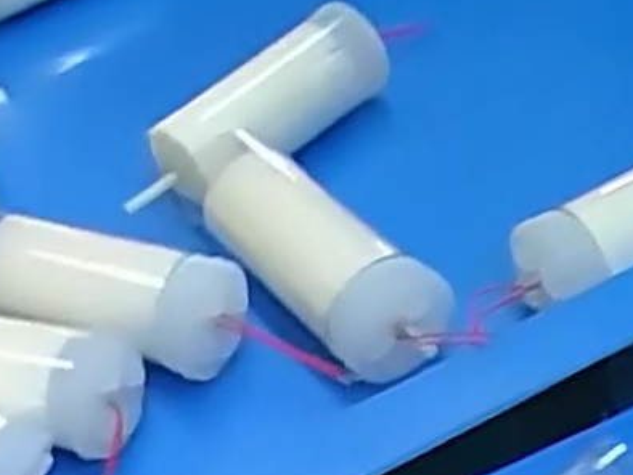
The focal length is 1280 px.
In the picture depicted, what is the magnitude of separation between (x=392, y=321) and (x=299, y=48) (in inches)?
2.91

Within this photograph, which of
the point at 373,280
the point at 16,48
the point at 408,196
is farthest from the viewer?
the point at 16,48

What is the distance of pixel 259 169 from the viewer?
0.24 meters

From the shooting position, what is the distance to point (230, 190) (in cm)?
23.7

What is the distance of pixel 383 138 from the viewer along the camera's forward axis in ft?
0.88

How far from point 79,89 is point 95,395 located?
15.4 centimetres

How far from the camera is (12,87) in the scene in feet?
1.10

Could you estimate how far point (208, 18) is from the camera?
1.151ft

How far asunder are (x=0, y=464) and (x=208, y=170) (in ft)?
0.23

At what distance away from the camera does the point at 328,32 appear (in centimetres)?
26.3

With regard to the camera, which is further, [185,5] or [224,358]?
[185,5]

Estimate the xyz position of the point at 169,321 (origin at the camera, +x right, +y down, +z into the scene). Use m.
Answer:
(-0.025, 0.014, 0.218)

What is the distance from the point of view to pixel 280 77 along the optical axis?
260mm

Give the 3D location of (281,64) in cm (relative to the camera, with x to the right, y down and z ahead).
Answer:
(-0.7, -3.5, 26.0)

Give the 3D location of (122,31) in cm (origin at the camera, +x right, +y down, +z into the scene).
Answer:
(-5.1, -5.5, 34.1)

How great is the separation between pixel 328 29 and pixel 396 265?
72 mm

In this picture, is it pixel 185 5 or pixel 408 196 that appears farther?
pixel 185 5

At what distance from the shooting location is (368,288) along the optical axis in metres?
0.21

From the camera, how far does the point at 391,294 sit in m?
0.21

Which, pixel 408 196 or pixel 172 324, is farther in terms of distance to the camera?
pixel 408 196

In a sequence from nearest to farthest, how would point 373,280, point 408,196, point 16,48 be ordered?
point 373,280
point 408,196
point 16,48

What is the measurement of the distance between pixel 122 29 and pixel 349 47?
0.316ft

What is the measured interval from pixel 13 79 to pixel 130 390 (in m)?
0.15
